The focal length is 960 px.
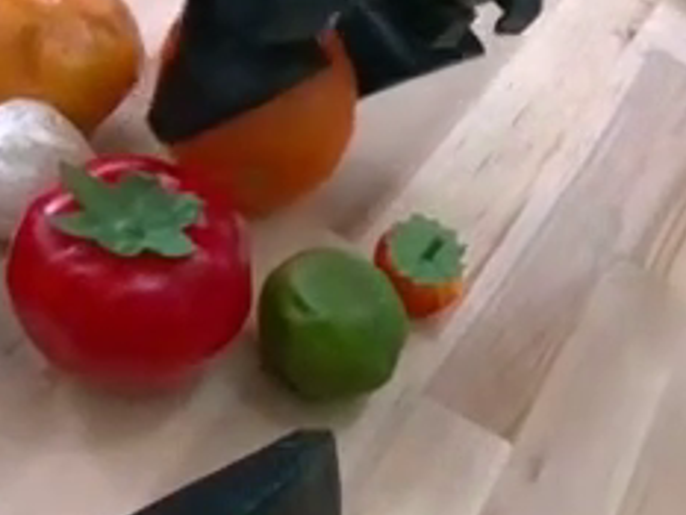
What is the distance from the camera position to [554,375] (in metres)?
0.36

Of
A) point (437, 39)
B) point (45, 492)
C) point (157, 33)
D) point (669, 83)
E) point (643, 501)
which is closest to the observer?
point (45, 492)

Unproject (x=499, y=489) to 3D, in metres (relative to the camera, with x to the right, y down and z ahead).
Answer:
(0.054, 0.080, 0.324)

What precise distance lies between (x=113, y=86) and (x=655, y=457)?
0.23 meters

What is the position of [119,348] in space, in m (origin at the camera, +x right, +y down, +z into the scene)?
(-0.060, 0.026, 0.283)

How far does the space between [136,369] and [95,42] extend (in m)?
0.12

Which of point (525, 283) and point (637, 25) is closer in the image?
point (525, 283)

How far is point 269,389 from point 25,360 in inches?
2.91

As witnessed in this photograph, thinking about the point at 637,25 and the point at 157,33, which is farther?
the point at 637,25

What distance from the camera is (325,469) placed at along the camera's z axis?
4.08 inches

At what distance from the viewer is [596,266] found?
40.3 cm

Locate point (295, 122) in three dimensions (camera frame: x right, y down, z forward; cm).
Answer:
(-1.4, -4.5, 33.8)

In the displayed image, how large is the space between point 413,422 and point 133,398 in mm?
91

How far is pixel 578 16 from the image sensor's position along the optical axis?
52.4 centimetres

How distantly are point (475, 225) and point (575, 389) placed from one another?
8.5cm

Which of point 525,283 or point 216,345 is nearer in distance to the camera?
point 216,345

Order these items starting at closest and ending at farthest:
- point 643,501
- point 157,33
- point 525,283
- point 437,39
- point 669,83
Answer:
point 643,501 → point 437,39 → point 525,283 → point 157,33 → point 669,83

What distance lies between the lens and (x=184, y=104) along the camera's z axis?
325mm

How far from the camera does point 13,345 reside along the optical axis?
1.067 ft

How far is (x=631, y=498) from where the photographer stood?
0.33 meters

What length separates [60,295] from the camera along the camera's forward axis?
0.926 feet

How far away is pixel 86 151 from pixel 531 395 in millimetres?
174

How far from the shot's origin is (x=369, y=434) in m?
0.33
